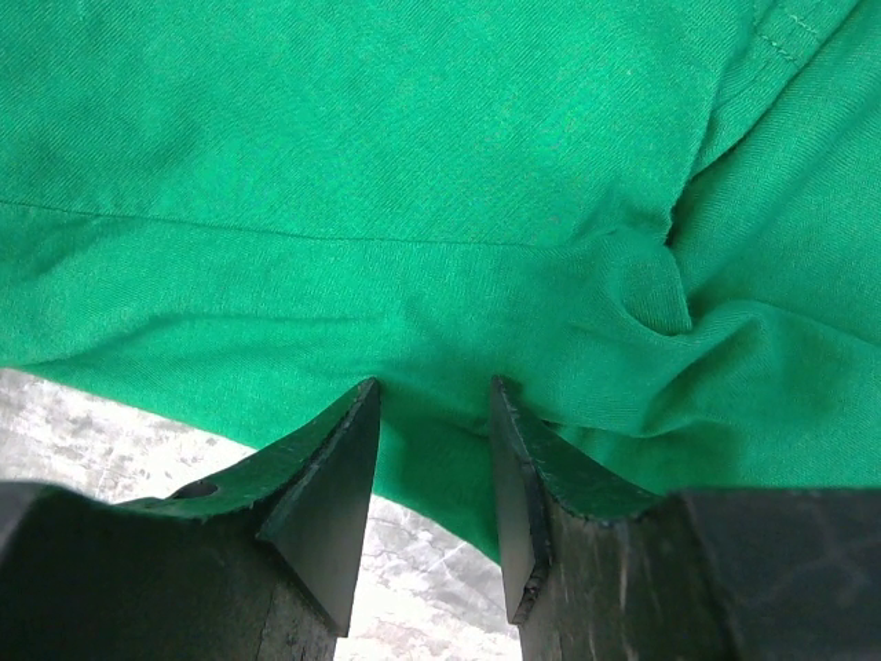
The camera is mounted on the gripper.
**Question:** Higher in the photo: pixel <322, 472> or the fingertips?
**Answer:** the fingertips

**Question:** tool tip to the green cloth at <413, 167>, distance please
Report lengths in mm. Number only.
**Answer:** 60

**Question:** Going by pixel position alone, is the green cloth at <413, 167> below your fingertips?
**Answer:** no

